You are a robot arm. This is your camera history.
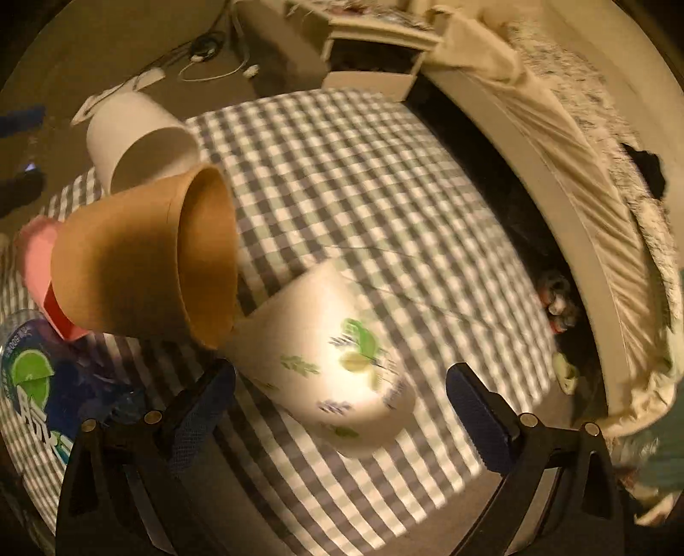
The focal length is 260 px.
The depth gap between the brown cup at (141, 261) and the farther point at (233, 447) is 5 centimetres.
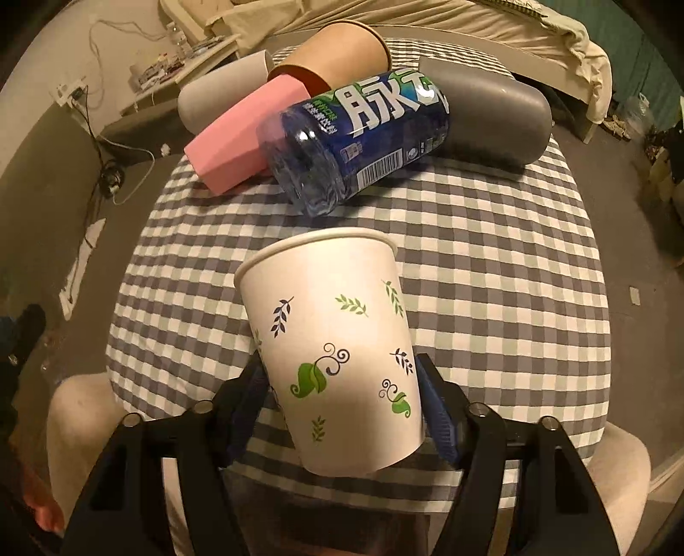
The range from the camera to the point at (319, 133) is 11 centimetres.
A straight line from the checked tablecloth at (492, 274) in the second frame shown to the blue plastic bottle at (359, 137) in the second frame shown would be 11 centimetres long.
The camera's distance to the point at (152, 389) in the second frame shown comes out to 14 centimetres.
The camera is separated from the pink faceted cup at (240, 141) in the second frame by 15 centimetres.
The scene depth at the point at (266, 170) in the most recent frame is 19 centimetres.
